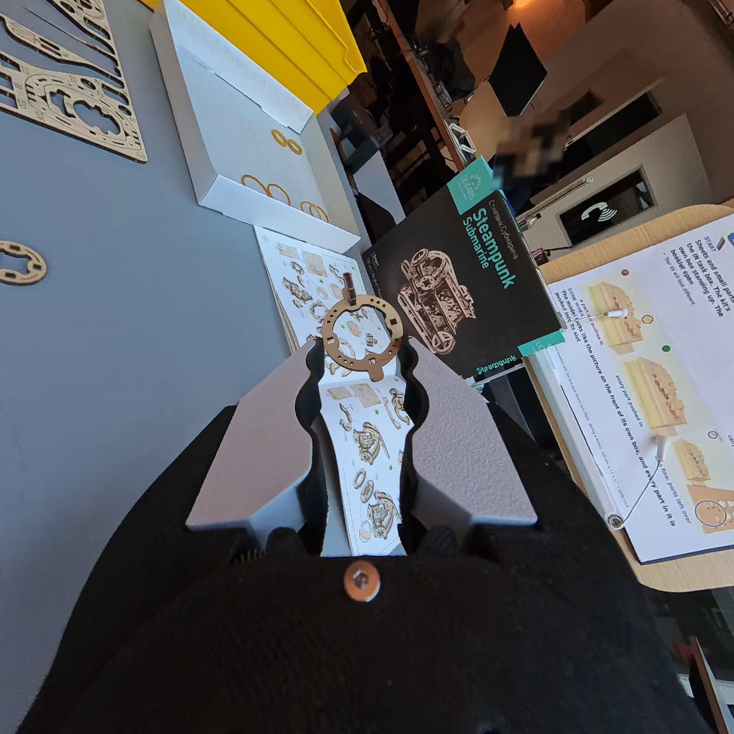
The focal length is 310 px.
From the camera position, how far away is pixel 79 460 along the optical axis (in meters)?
0.137

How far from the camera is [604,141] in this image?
3.481 metres

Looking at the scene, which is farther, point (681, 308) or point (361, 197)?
point (361, 197)

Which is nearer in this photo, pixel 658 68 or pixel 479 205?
pixel 479 205

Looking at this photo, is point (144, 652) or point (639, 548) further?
point (639, 548)

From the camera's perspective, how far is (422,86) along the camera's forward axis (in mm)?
1672

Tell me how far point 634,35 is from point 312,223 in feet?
17.917

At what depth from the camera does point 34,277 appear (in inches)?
5.78

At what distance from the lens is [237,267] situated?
0.801ft

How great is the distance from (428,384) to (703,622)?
5.085 m

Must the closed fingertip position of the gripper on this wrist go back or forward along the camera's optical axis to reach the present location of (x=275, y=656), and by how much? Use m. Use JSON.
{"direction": "back", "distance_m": 0.111}

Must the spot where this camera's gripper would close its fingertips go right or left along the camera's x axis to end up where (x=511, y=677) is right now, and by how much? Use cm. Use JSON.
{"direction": "right", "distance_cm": 2.1}

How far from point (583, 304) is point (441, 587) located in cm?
37.1

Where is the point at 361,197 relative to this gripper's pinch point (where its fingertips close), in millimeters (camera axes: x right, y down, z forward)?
(-6, -251, 327)

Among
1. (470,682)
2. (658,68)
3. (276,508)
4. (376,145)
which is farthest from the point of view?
(658,68)

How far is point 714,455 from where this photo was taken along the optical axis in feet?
0.932

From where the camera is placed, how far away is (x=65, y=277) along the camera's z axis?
15.8 centimetres

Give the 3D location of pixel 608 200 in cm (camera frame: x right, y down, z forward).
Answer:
(270.3, -185.7, 344.3)

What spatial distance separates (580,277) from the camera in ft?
1.097

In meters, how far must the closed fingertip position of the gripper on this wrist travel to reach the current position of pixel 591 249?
0.329

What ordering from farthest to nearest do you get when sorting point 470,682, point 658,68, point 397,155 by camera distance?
point 658,68, point 397,155, point 470,682

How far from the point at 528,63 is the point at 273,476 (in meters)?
2.089

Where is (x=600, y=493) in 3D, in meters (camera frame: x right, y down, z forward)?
(0.221, 0.120, 0.292)

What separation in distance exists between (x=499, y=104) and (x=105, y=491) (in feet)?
7.271

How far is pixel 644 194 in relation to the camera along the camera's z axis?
330.8cm

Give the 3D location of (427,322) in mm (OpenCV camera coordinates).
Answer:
(69, -51, 353)

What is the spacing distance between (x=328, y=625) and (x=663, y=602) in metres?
5.285
